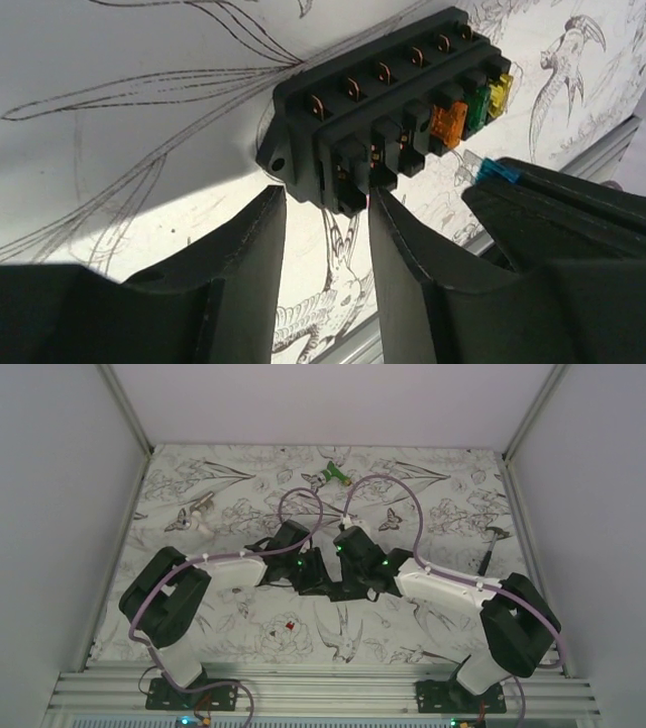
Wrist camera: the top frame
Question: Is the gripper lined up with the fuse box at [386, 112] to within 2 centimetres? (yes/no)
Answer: No

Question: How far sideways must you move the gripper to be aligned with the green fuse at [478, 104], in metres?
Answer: 0.063 metres to the right

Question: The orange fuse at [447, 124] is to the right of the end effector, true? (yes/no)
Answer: Yes

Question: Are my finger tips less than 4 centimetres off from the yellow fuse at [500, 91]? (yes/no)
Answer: No

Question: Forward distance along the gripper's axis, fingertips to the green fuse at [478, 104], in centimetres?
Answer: 3.8 centimetres

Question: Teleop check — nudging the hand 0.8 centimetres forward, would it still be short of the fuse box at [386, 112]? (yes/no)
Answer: Yes

